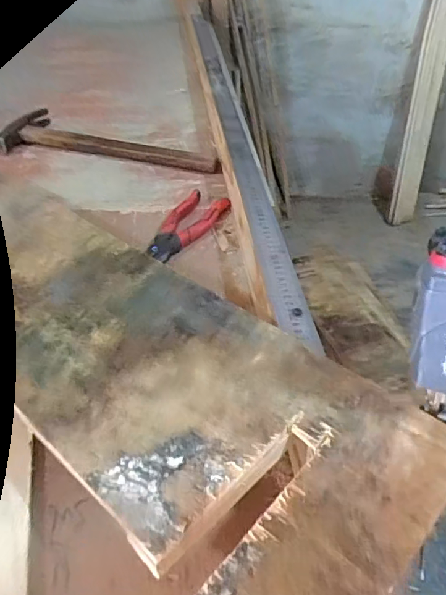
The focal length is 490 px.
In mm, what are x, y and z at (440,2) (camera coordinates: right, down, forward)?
(740, -1004, 1671)

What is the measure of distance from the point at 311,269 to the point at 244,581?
61.85 inches

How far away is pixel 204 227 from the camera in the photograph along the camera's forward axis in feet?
2.179

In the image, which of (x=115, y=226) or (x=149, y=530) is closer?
(x=149, y=530)

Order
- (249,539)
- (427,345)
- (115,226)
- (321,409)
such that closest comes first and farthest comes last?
1. (249,539)
2. (427,345)
3. (321,409)
4. (115,226)

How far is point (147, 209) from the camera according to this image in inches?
28.70

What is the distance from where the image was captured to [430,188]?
2.228 meters

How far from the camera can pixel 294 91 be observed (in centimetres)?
205.6

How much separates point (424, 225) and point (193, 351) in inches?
80.11

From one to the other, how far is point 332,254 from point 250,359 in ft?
5.070

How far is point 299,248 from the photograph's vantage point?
185.5 centimetres

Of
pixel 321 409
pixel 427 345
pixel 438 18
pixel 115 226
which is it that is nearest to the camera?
pixel 427 345

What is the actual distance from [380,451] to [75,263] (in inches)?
14.31

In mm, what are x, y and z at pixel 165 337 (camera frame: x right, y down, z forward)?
(-51, 35, 436)

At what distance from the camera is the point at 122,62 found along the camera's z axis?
3.835 ft

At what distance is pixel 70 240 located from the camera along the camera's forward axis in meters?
0.569

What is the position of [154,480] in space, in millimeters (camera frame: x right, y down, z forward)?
(-46, 124, 332)

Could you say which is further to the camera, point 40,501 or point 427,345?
point 40,501

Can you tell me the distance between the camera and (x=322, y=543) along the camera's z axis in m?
0.281

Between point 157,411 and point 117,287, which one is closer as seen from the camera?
point 157,411

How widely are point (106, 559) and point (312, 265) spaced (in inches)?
60.72

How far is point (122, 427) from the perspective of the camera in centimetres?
36.6

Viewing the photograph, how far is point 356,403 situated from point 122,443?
175 mm
